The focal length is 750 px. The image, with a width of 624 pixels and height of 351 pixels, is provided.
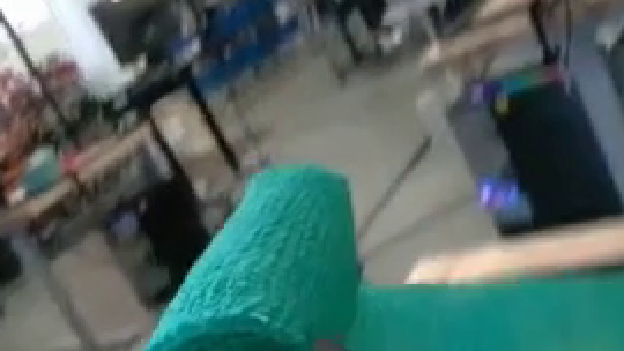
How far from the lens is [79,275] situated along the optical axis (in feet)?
12.26

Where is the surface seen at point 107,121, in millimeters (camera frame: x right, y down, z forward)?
(-1141, -300, 4101)

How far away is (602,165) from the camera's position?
7.381 feet

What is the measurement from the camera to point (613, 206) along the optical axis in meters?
2.30

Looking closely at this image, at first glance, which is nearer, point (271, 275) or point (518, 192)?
point (271, 275)

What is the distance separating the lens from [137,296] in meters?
3.76

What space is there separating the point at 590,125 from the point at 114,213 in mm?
2334

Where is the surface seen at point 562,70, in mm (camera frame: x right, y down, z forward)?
(681, -284, 2182)

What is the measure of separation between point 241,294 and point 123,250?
376.7 cm

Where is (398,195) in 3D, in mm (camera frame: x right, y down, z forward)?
(369, 92, 3360)

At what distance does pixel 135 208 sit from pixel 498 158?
6.259 ft

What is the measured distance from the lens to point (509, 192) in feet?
8.34

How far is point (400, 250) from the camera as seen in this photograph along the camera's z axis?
285.5 centimetres

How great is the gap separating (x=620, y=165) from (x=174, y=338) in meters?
2.27

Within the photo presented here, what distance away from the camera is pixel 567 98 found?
2.22 m

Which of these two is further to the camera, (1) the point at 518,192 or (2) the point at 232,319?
(1) the point at 518,192

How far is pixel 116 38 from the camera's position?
164.49 inches

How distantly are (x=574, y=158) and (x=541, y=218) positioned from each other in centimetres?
28.3

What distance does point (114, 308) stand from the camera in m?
3.79

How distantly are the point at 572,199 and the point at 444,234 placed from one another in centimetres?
54.4
